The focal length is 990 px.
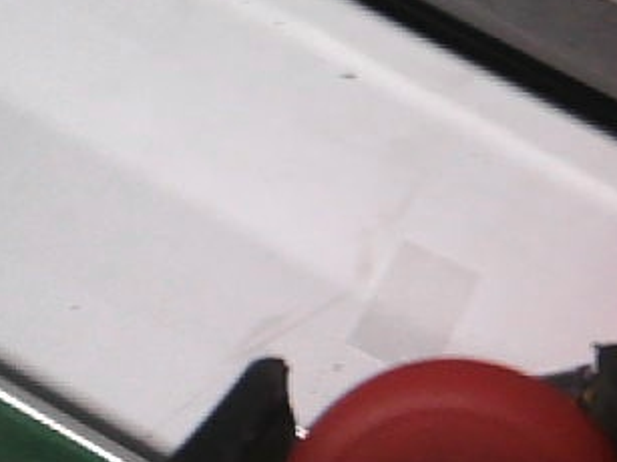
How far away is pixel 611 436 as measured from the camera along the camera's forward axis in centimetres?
9.9

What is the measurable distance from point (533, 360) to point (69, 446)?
0.15m

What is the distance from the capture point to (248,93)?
360 mm

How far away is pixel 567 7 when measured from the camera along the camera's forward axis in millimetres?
270

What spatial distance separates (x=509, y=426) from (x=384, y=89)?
27.4 centimetres

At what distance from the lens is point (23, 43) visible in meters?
0.37

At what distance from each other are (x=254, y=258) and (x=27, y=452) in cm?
10.3

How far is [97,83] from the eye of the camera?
1.196ft

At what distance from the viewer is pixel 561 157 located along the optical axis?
0.34 meters

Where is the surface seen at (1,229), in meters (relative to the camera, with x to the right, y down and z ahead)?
(-0.101, -0.001, 0.349)

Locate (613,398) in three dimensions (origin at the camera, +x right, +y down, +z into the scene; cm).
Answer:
(3.1, 1.7, 10.0)

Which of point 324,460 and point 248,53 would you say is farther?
point 248,53

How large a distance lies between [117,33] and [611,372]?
11.71 inches

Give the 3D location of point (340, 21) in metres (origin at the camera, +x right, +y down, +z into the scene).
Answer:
(0.012, -0.078, 0.365)

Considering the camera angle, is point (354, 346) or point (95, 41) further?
point (95, 41)

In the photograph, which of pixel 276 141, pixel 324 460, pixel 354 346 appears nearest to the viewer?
pixel 324 460

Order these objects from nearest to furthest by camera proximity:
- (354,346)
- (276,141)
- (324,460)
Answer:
(324,460) → (354,346) → (276,141)

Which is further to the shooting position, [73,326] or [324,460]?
[73,326]

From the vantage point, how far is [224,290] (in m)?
0.34

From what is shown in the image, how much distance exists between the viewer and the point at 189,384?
33.1 centimetres

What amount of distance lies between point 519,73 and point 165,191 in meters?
0.13

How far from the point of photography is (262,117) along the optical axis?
0.36 m

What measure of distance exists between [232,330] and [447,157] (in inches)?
3.73
